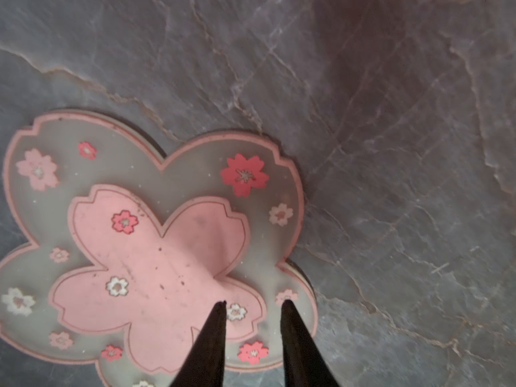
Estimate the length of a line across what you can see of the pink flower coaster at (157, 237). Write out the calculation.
Actual size ≈ 12.4 cm
Edge pixels: (28, 240), (302, 277)
Size in pixels = sqrt((302 - 28)^2 + (277 - 240)^2) = 276 px
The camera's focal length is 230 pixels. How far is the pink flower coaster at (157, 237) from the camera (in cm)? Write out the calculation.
Depth = focal length * actual size / size in pixels = 230 * 12.4 / 276 = 10.3 cm
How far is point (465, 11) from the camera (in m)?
0.083
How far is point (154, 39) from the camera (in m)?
0.080
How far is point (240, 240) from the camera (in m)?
0.102
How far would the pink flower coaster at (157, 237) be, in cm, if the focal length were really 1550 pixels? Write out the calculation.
Depth = focal length * actual size / size in pixels = 1550 * 12.4 / 276 = 69.6 cm
